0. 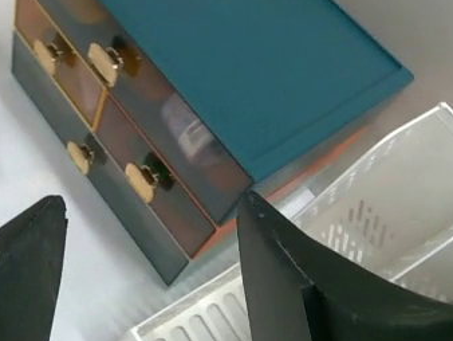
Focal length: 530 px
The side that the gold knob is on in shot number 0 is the left.
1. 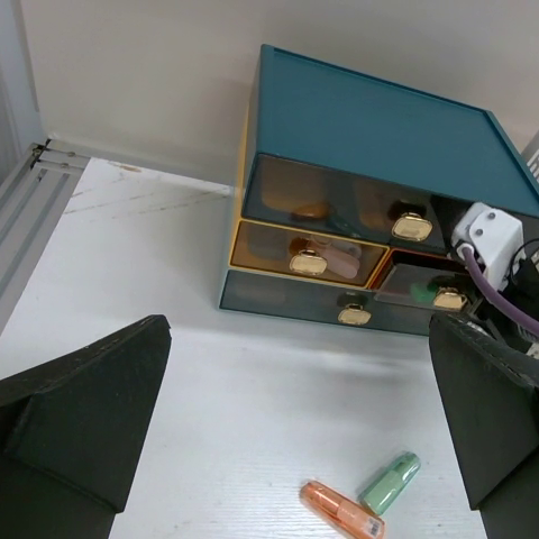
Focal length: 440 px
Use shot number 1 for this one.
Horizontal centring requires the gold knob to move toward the left.
